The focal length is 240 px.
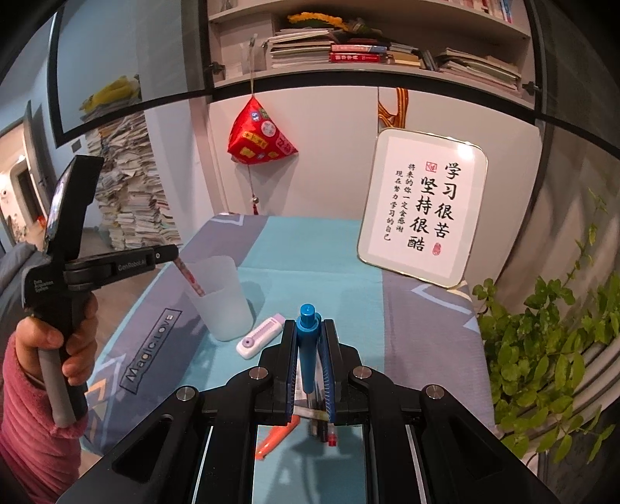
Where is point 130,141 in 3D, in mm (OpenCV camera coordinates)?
(-808, -559, 751)

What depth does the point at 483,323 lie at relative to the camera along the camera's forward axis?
1.629ft

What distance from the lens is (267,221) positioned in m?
0.55

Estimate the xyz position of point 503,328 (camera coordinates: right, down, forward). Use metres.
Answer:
(0.470, 0.152, 0.419)

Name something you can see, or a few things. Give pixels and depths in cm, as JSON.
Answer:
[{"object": "table", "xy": [310, 252], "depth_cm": 44.9}]

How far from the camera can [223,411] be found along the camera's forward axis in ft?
0.19

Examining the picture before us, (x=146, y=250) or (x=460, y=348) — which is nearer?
(x=146, y=250)

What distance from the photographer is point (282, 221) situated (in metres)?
0.55

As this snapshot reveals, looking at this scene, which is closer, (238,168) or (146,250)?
(146,250)

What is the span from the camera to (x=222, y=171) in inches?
29.39

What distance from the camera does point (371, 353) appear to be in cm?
28.3

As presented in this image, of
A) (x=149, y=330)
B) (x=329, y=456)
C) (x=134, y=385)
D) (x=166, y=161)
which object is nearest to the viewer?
(x=329, y=456)

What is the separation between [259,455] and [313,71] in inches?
30.97

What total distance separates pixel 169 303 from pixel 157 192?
0.82 metres

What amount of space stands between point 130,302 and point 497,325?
1612 mm

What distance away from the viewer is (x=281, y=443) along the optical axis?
201 millimetres

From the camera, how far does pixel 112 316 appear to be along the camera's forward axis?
99.0 cm

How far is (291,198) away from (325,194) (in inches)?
4.43
